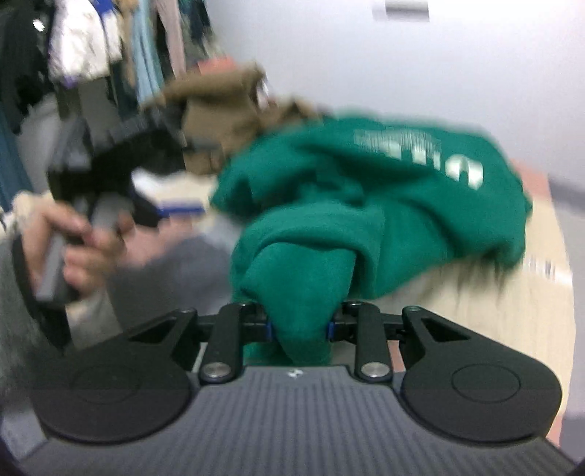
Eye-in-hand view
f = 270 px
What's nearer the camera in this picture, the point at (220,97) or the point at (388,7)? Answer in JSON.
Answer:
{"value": "point at (220,97)"}
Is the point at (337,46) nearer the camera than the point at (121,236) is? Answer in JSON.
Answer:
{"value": false}
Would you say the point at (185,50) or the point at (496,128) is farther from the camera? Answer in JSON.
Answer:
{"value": "point at (185,50)"}
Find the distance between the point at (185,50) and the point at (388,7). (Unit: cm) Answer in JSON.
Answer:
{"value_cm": 128.2}
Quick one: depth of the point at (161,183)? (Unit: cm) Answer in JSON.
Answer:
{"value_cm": 58.5}
